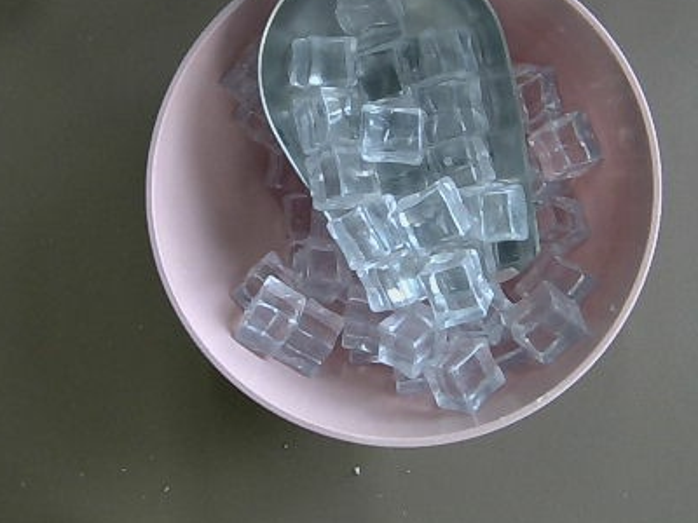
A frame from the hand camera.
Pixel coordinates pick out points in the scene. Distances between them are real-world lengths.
The point at <578, 471> and the point at <2, 487> are 293 mm apart.
Of the two, the point at <492, 342> and the point at <2, 487>, the one nearest the camera is the point at <492, 342>.
A string stretched from the point at <299, 28> to the point at <119, 258> would measure 173 mm.
The camera sees the point at <299, 28> at a depth of 314 mm.
